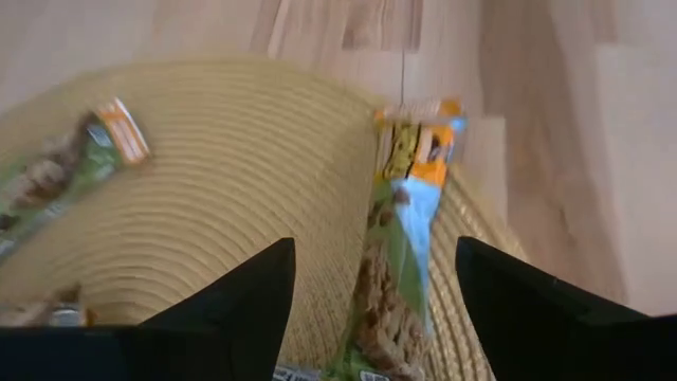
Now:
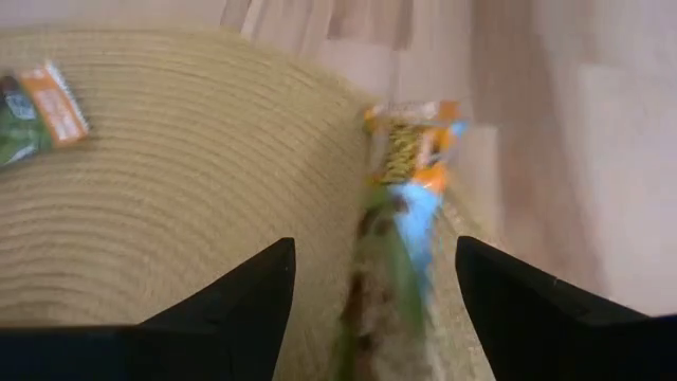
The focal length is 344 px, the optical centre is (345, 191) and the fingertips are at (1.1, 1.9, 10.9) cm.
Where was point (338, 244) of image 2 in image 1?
[354, 234]
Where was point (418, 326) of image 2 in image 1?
[418, 305]
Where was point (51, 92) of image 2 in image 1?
[120, 122]
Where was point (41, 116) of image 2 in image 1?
[115, 142]
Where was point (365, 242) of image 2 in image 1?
[371, 232]
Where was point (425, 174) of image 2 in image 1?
[426, 168]
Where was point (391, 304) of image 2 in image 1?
[392, 285]
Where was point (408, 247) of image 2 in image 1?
[410, 235]
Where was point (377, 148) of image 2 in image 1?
[383, 147]
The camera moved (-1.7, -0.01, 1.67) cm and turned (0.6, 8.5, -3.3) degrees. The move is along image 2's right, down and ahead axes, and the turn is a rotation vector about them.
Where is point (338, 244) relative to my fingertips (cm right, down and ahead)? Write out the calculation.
Match in image 1: (354, 234)
Lens distortion: small
Without the rotation = (354, 234) rotated by (-0.6, -8.5, 3.3) degrees = (300, 237)
Parallax in x = 300 - 338 = -38 px
Pixels from centre = 300 - 345 = -45 px
Depth = (focal length × move right - pixels from centre × move ahead) / parallax = (344 × (-1.7) - (-45) × 1.67) / (-38) = (-584.8 - (-75.15)) / (-38) = -509.65 / (-38) = 13.4 cm
Right of the camera = (x - centre x) × depth / focal length = (338 - 345) × 13.4 / 344 = -0.3 cm
Down from the camera = (y - centre y) × depth / focal length = (244 - 191) × 13.4 / 344 = 2.1 cm
From the fingertips = (right, down, depth) - fingertips = (-0.3, 2.1, 13.4) - (1.1, 1.9, 10.9) = (-1.4, 0.2, 2.5) cm
Is that point where the fingertips would close? no
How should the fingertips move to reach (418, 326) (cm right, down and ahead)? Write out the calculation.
Match in image 1: (418, 305)
Lens distortion: small
Without the rotation = (418, 305) rotated by (-0.6, -8.5, 3.3) degrees = (359, 309)
Parallax in x = 359 - 418 = -59 px
Pixels from centre = 359 - 345 = 14 px
Depth = (focal length × move right - pixels from centre × move ahead) / parallax = (344 × (-1.7) - 14 × 1.67) / (-59) = (-584.8 - 23.38) / (-59) = -608.18 / (-59) = 10.3 cm
Right of the camera = (x - centre x) × depth / focal length = (418 - 345) × 10.3 / 344 = 2.2 cm
Down from the camera = (y - centre y) × depth / focal length = (326 - 191) × 10.3 / 344 = 4.0 cm
From the fingertips = (right, down, depth) - fingertips = (2.2, 4.0, 10.3) - (1.1, 1.9, 10.9) = (1.1, 2.1, -0.6) cm
Is that point where the fingertips would close? no
